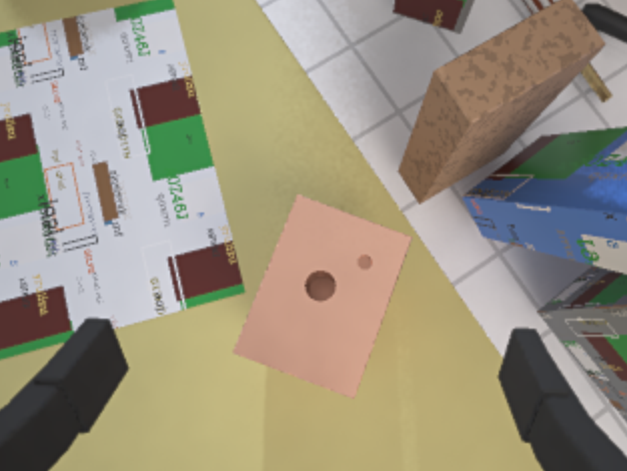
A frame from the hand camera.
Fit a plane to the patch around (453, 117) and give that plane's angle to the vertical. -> approximately 1 degree
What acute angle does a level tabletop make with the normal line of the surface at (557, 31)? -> approximately 90 degrees
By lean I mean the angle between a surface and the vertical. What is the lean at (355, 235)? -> approximately 90 degrees
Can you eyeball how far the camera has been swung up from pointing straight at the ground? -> approximately 13 degrees
